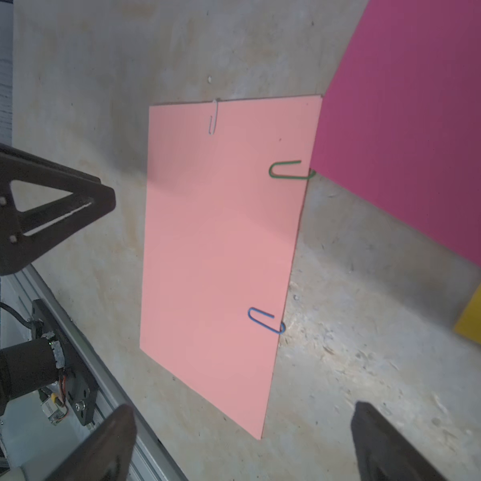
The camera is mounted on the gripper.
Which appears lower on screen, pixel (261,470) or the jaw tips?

pixel (261,470)

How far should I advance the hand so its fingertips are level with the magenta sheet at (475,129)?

0.06 m

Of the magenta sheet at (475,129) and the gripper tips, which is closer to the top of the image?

the magenta sheet at (475,129)

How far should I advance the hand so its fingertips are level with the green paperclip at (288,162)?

0.10 m

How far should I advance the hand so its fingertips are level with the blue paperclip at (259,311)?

0.08 m

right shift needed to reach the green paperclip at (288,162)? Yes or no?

yes

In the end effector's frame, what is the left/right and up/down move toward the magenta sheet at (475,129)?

0.09 m to the right; 0.08 m up

